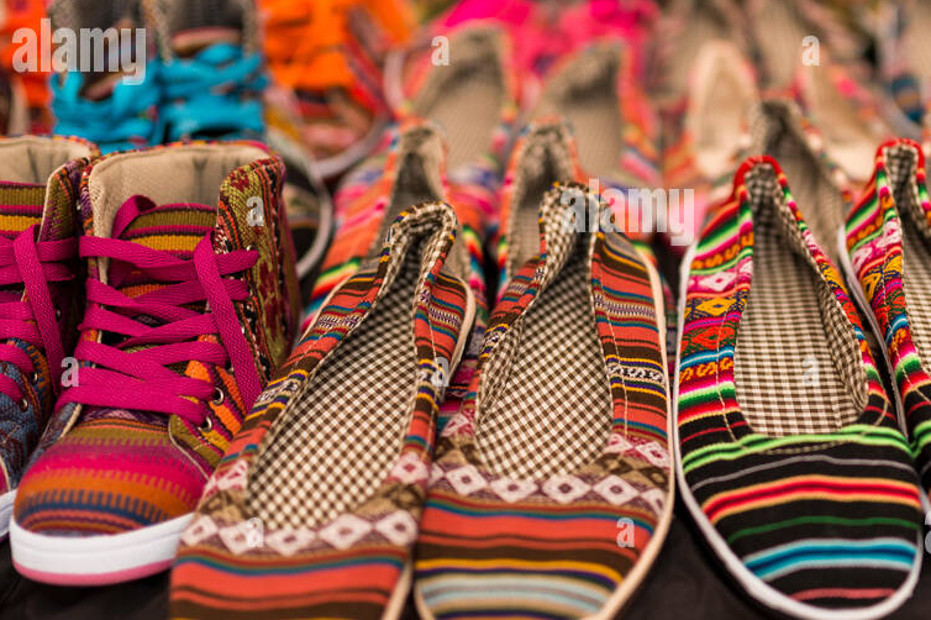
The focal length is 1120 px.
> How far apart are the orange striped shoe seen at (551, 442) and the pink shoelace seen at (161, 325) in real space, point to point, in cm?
~18.0 centimeters
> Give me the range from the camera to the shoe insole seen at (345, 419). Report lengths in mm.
Looks like 471 millimeters.
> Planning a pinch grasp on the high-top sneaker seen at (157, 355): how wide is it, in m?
It measures about 0.080 meters.
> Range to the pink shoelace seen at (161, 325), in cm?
The pink shoelace seen at (161, 325) sits about 49.1 centimeters away.
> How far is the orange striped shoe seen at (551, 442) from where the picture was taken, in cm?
47.7 centimeters from the camera.
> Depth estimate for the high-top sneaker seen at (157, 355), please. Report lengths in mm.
Approximately 477 millimeters.
